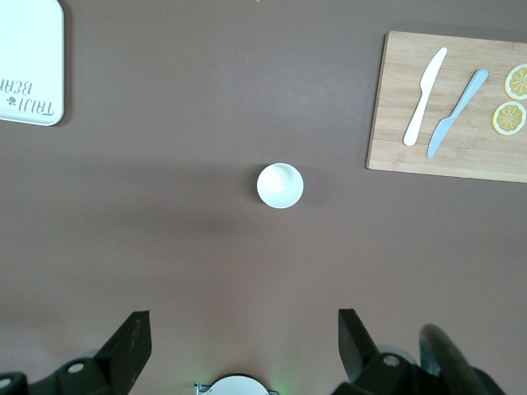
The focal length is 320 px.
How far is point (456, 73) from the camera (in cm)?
55.5
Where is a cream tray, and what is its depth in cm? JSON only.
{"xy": [31, 62], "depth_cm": 55.4}
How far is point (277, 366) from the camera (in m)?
0.70
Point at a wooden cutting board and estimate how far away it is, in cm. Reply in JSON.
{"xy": [394, 108], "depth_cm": 56.8}
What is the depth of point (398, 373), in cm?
9.8
